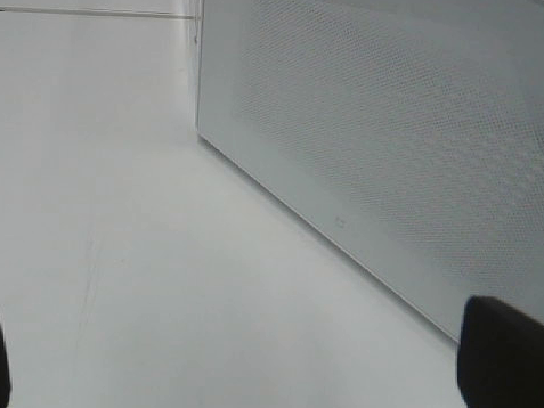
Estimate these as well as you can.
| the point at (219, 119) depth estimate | 49.7 cm |
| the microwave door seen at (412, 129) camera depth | 35.1 cm |
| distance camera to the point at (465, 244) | 36.5 cm |
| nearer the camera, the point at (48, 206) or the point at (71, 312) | The point at (71, 312) |
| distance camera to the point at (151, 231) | 46.4 cm |
